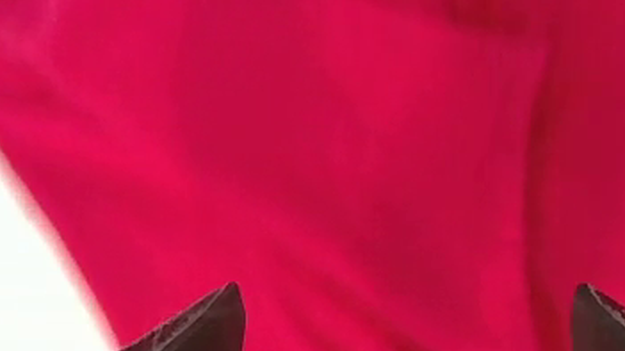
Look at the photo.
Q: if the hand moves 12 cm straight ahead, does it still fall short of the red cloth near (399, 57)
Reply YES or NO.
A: NO
